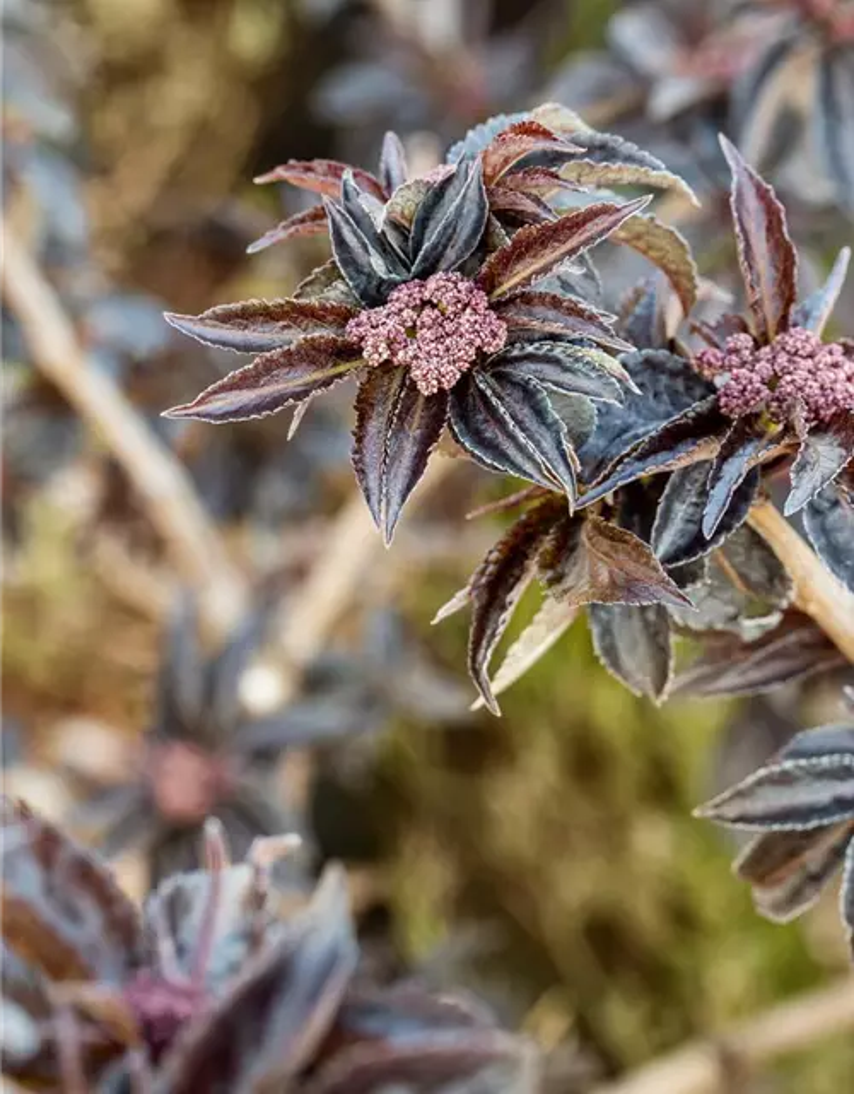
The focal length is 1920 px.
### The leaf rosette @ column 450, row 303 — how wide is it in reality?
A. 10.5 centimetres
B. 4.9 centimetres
A. 10.5 centimetres

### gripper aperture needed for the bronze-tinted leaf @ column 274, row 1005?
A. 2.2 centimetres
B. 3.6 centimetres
A. 2.2 centimetres

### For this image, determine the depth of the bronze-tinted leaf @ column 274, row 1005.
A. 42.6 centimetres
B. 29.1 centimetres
A. 42.6 centimetres

